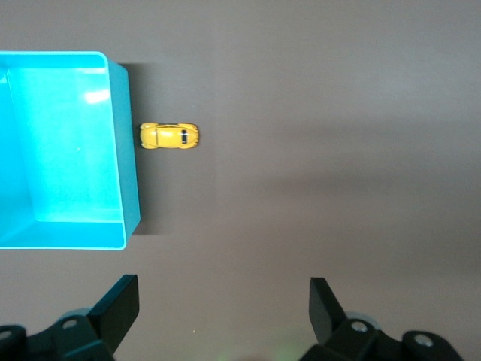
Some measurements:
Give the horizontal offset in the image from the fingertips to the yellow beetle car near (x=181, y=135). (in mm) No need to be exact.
From here, 101 millimeters left.
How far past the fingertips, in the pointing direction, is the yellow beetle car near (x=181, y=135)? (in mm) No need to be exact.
It's 373 millimeters.
